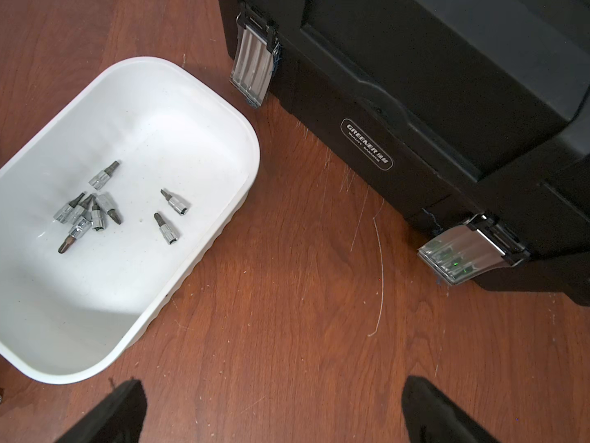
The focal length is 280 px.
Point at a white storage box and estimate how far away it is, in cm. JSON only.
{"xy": [151, 125], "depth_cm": 30.2}
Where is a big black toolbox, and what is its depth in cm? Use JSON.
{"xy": [449, 125], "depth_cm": 18.1}
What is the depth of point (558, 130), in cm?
14.1
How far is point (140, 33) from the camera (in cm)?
33.4
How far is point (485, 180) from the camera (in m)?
0.18
